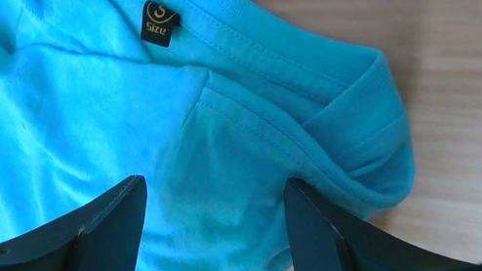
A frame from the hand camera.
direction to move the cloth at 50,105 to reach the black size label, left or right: right
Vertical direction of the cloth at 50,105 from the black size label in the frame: down
